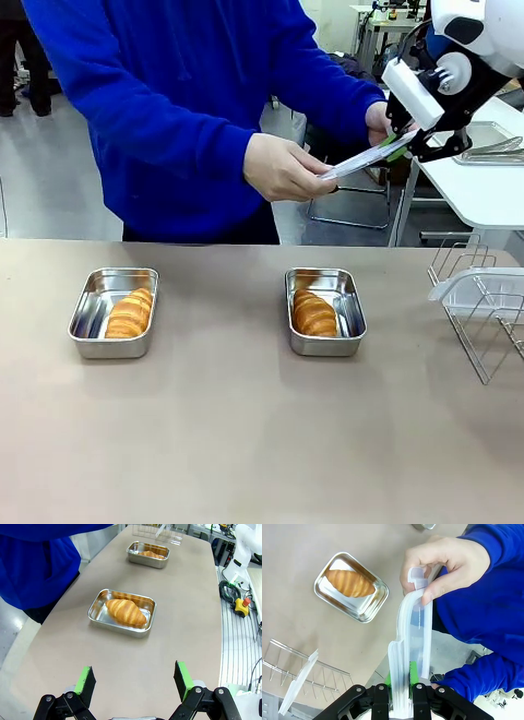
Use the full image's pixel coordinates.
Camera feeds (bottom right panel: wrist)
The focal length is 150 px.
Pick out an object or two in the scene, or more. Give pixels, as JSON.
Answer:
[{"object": "lid", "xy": [411, 638]}]

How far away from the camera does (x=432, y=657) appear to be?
7.245 ft

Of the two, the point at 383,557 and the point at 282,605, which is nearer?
the point at 282,605

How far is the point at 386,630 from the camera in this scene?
20.34 inches

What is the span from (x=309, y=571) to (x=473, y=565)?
1.219 ft

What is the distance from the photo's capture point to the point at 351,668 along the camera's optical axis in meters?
0.495

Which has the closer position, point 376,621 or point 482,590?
point 482,590

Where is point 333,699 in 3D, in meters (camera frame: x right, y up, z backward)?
(-0.234, -0.284, -0.494)

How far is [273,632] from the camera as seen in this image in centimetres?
32.2

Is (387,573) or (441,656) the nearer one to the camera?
(387,573)

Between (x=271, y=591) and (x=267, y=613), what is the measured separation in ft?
0.209

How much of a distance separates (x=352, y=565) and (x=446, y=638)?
84.65 inches

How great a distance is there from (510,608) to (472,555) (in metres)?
0.259

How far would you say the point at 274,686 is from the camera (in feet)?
1.170

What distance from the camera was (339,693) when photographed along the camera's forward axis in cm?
50.2

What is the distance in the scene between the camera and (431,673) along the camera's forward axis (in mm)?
2348

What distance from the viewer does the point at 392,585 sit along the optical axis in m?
0.468

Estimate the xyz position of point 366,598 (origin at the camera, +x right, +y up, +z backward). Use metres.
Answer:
(-0.080, 0.085, -0.436)
